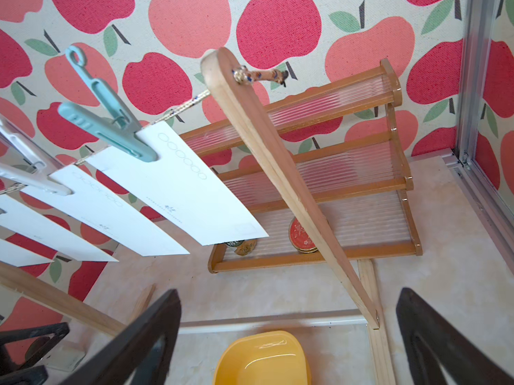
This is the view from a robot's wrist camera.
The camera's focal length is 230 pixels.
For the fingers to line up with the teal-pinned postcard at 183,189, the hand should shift 9.3 centimetres to the left.
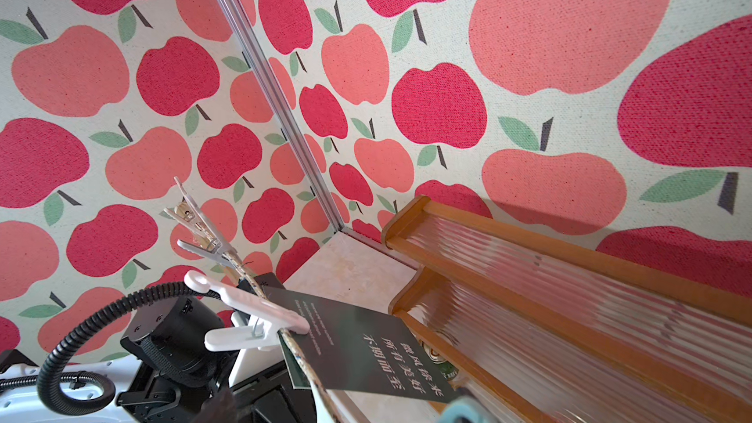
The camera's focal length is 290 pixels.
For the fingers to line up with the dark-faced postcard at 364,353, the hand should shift 1.4 centimetres to the right.
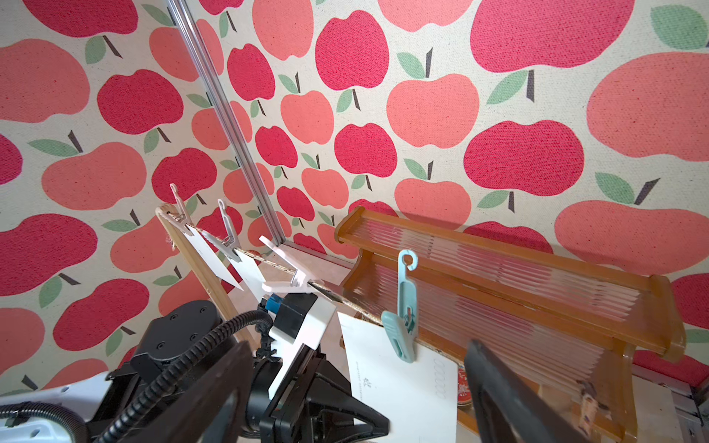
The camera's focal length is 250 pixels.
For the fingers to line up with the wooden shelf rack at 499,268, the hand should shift 22.9 centimetres to the right.
